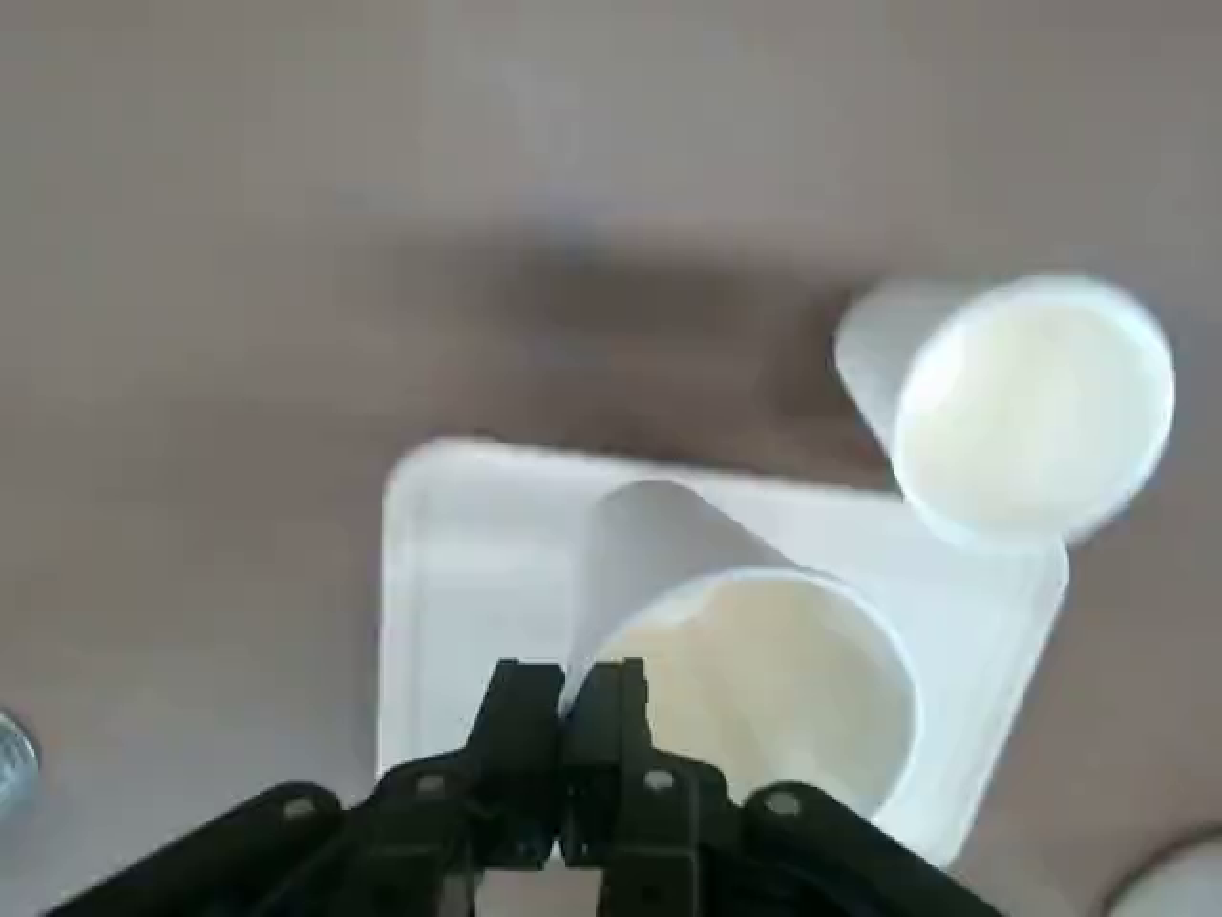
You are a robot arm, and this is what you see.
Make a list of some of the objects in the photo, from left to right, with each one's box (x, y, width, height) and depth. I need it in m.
- white tray: [378, 439, 691, 426], 0.328 m
- white cup: [834, 275, 340, 273], 0.258 m

